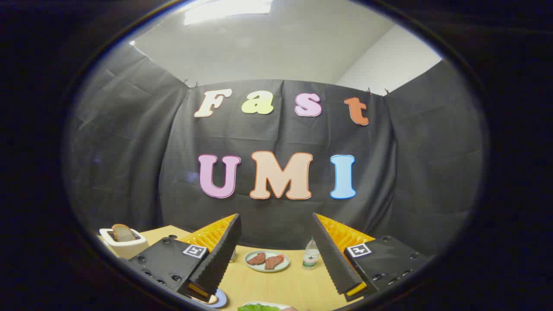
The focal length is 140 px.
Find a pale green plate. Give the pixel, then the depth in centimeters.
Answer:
[267, 261], 47.6 centimeters

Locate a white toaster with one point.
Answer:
(123, 244)

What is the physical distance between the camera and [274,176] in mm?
781

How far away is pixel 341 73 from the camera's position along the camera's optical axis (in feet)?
5.457

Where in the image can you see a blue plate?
(219, 299)

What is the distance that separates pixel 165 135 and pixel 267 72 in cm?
178.5

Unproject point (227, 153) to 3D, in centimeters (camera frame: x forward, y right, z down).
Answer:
(82.7, -32.4, -5.6)

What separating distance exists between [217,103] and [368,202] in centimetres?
128.6

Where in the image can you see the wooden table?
(285, 285)

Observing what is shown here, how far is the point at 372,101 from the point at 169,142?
5.269ft

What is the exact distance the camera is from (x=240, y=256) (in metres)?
0.525

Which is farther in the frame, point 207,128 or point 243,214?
point 207,128

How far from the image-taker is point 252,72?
176.9 centimetres

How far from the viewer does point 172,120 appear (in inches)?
34.25

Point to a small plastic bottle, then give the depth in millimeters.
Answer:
(309, 255), 416 millimeters

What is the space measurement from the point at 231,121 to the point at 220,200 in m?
0.581

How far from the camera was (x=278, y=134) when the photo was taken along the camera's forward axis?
2.739 ft

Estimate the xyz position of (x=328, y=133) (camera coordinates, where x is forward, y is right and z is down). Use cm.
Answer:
(82.1, 29.8, -19.3)

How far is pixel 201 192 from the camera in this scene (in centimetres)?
78.1

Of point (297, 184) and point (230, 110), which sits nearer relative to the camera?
point (297, 184)

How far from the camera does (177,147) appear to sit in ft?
2.727

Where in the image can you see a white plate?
(283, 306)
